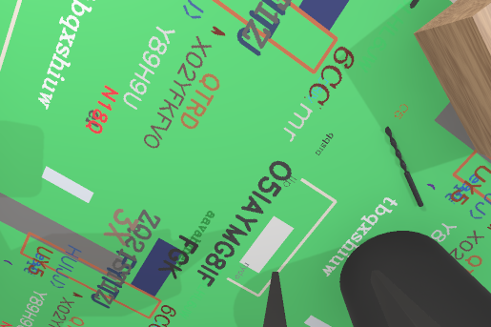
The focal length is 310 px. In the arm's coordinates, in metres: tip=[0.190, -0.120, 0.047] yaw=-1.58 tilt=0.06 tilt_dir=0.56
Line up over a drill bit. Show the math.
Drill bit: pixel (404, 168)
Going straight down, the gripper lands at: (301, 199)
Error right in the image ≈ 0.063 m
Error up in the image ≈ 0.023 m
Image right, in the arm's axes = (cos(yaw), sin(yaw)) = (cos(-1.58), sin(-1.58)) = (-0.009, -1.000)
Image up, in the arm's axes = (-sin(yaw), cos(yaw)) = (1.000, -0.009)
Move = error right × image right + error up × image up = 0.063 × (-0.009, -1.000) + 0.023 × (1.000, -0.009) = (0.022, -0.063) m
New position = tip + move = (0.190, -0.120) + (0.022, -0.063) = (0.212, -0.183) m
Distance to move = √(0.022² + (-0.063)²) = 0.067 m
Already lined up (within 0.02 m)? 0.067 ≥ 0.02, so no
